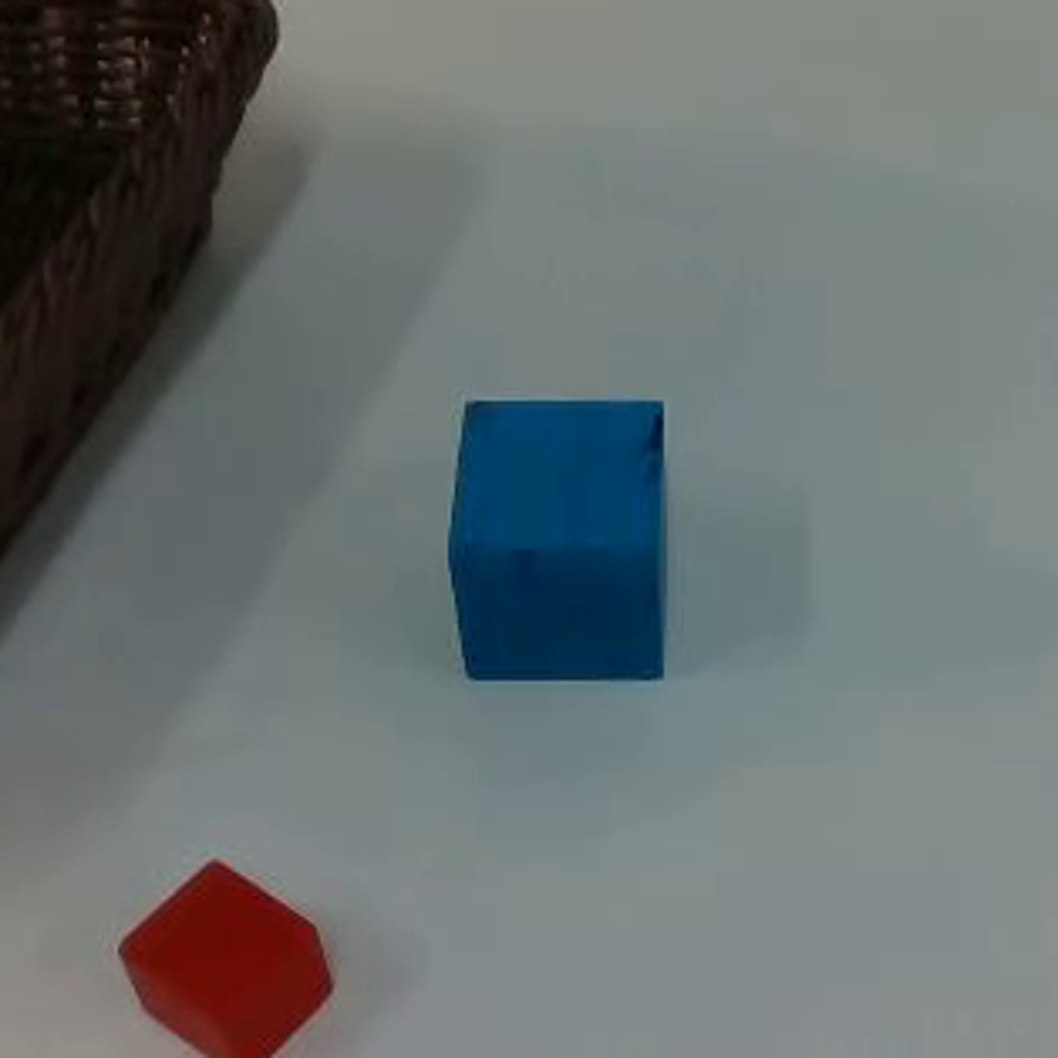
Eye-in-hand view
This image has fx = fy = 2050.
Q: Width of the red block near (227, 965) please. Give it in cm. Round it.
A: 4cm or so.
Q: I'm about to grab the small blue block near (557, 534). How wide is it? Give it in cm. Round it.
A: Around 5cm, I'd say.
